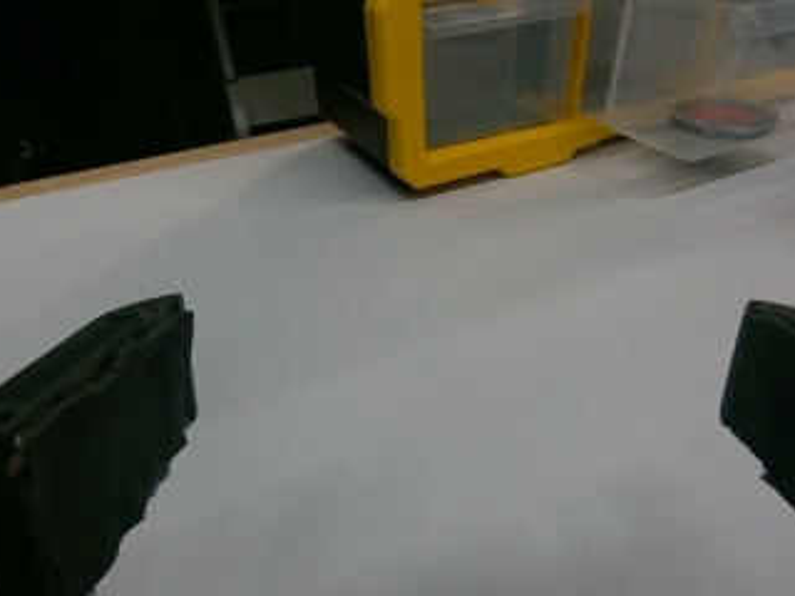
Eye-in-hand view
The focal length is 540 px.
the disc broader than 1 centimetre
yep
What is the distance between the camera and the disc? Use centimetres. Write numbers in words.
twenty-nine centimetres
